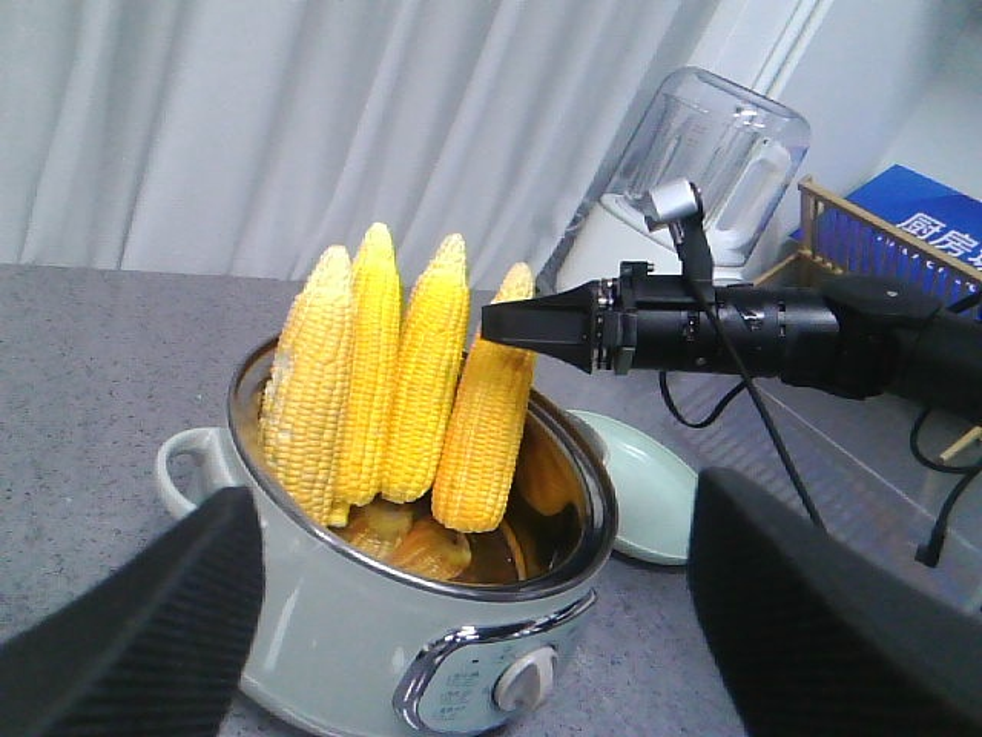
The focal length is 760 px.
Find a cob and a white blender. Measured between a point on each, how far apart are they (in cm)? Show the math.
Cob: pixel (476, 472), depth ≈ 49.3 cm
White blender: pixel (714, 134), depth ≈ 97.4 cm
Difference across the image ≈ 46.3 cm
Depth difference = 97.4 - 49.3 = 48.1 cm
Total distance = √(difference across the image² + depth difference²) = √(46.3² + 48.1²) = 66.8 cm
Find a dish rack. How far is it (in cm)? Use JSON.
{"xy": [844, 238], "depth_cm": 130.1}
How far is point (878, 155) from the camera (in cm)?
147.8
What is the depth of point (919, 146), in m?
1.450
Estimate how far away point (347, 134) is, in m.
0.783
